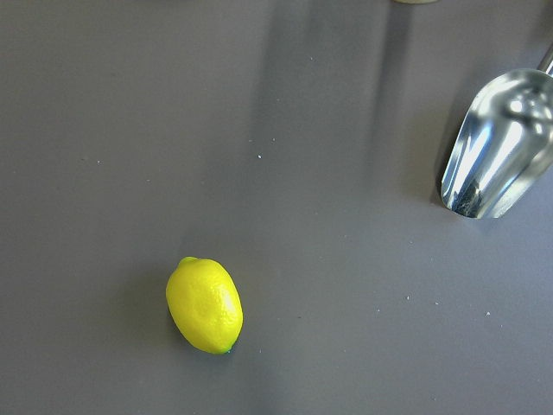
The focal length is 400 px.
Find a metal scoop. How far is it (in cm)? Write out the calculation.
Location: (502, 151)
Edge pixels: (479, 217), (534, 69)
Apparent size = √((534 − 479)² + (217 − 69)²) = 158 px
Actual size ≈ 15.2 cm
Depth = focal length × actual size / apparent size = 400 × 15.2 / 158 = 38.5 cm
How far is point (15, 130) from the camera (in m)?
0.419
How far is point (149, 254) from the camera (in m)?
0.408
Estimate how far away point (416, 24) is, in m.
0.429
